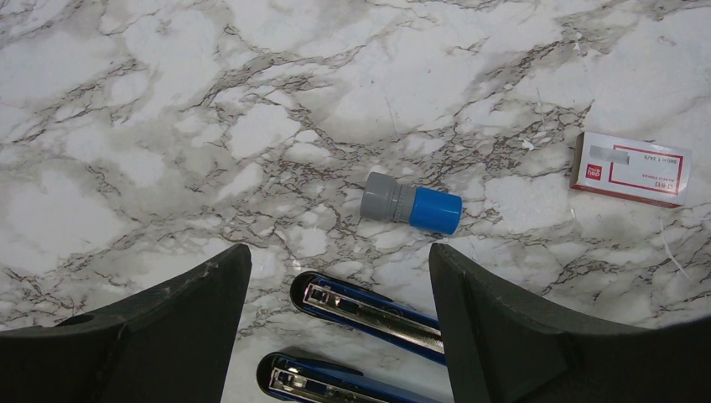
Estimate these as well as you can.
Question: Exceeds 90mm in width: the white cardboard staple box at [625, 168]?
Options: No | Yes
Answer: No

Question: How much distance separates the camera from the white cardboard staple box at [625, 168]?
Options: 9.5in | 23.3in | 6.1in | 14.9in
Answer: 9.5in

